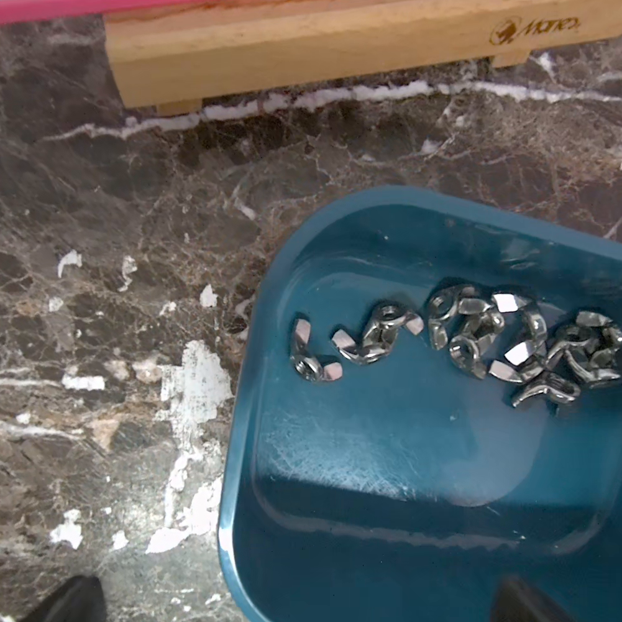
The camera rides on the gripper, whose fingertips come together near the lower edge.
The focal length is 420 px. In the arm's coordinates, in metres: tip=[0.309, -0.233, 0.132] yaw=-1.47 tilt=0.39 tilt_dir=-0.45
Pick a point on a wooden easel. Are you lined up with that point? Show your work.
Wooden easel: pixel (360, 43)
Spot straight below the gripper: (248, 442)
Offset right in the image ≈ 0.033 m
Offset up in the image ≈ 0.141 m
Image right, in the arm's axes = (cos(yaw), sin(yaw)) = (cos(-1.47), sin(-1.47)) = (0.101, -0.995)
Image up, in the arm's axes = (-sin(yaw), cos(yaw)) = (0.995, 0.101)
Move = offset right · image right + offset up · image up = 0.033 · (0.101, -0.995) + 0.141 · (0.995, 0.101) = (0.144, -0.019) m
New position = tip + move = (0.309, -0.233) + (0.144, -0.019) = (0.453, -0.252) m
Length of the move = √(0.144² + (-0.019)²) = 0.145 m
Lined up (within 0.02 m)? 0.145 ≥ 0.02, so no
